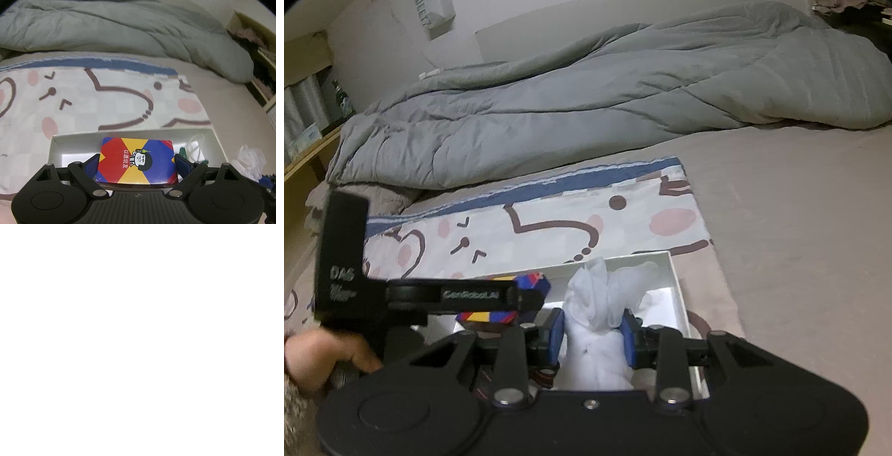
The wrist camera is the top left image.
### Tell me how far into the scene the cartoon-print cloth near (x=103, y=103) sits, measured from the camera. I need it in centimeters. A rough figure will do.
24

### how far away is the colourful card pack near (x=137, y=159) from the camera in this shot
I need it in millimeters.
135

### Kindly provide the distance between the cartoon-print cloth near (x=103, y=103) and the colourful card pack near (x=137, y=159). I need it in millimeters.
147

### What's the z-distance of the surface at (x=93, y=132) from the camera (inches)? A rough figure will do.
6

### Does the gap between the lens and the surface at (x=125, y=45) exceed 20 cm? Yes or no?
yes

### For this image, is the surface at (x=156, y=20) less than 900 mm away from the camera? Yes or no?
yes

